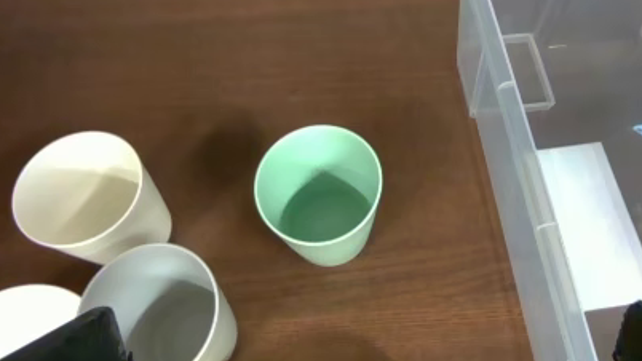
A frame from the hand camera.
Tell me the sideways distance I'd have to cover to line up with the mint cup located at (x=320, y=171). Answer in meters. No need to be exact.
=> 0.04 m to the left, more or less.
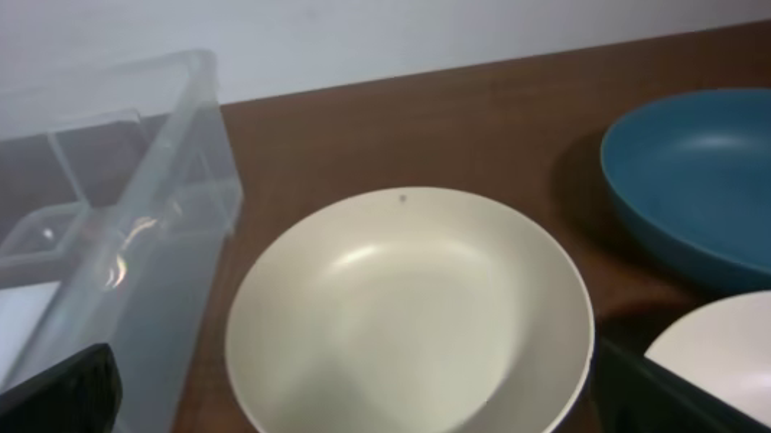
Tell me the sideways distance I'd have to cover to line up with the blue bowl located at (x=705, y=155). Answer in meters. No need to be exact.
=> 0.29 m to the right, more or less.
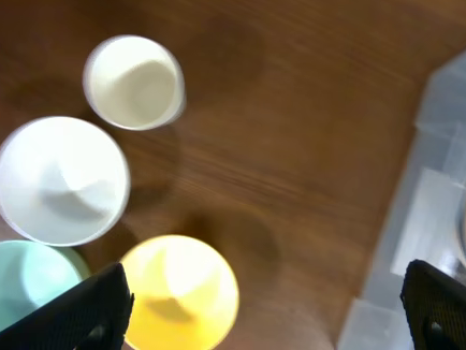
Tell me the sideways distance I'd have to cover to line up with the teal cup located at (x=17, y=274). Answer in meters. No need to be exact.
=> 0.26 m to the left, more or less.
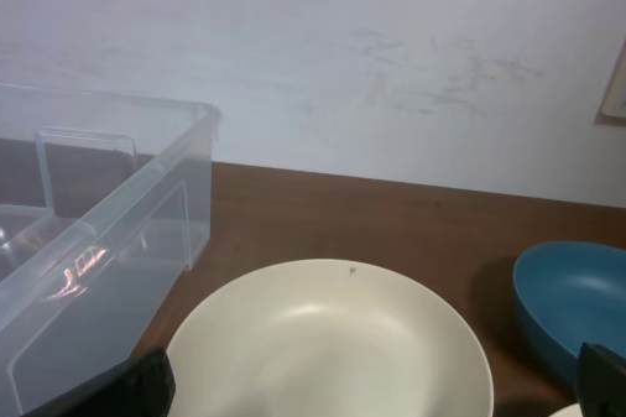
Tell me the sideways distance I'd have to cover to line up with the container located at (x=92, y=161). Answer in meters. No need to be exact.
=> 0.28 m to the left, more or less.
